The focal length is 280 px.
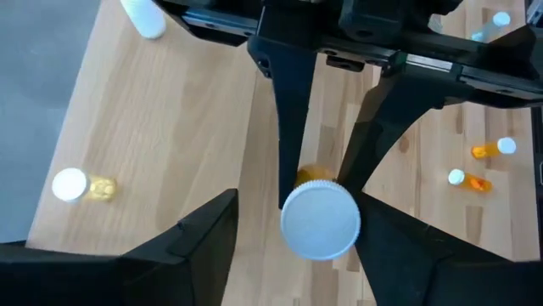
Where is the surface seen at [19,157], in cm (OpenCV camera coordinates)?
(-113.1, 1.0, 121.0)

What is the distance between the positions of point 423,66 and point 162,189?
0.26m

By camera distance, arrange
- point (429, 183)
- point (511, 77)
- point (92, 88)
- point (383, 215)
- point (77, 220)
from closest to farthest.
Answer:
point (383, 215) → point (511, 77) → point (77, 220) → point (92, 88) → point (429, 183)

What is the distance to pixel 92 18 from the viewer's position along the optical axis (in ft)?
4.46

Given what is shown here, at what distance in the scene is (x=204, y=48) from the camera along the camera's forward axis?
320 millimetres

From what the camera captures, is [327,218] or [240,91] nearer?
[327,218]

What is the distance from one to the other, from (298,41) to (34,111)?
159.9cm

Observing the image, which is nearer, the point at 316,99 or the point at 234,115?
the point at 234,115

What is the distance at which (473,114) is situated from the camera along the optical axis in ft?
1.64

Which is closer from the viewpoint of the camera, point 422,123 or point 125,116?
point 125,116

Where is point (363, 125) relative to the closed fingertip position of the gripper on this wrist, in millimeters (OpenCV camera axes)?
(35, -34, 27)

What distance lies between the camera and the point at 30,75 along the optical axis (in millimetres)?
1282

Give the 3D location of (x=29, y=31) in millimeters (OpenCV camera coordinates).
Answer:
(-1185, -599, 1323)

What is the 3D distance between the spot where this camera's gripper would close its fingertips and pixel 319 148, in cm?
36.1

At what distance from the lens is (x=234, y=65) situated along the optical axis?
31.9cm

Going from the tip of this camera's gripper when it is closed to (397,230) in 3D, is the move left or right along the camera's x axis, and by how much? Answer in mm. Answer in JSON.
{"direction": "right", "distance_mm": 24}

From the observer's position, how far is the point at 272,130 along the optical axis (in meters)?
0.30

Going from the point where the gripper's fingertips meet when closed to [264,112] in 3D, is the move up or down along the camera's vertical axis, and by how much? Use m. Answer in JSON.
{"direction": "up", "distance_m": 0.067}

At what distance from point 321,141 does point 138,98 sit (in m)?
0.28

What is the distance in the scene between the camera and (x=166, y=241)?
0.210ft

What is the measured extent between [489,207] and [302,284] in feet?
1.14

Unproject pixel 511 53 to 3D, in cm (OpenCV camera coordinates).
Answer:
(9.8, -4.2, 11.2)

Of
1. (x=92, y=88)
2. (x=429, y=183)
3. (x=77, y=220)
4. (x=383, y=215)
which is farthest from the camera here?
(x=429, y=183)

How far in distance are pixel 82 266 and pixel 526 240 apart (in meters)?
0.64

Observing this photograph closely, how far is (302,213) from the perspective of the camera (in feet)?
0.29

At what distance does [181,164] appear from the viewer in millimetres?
291

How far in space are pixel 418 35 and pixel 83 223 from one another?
0.32m
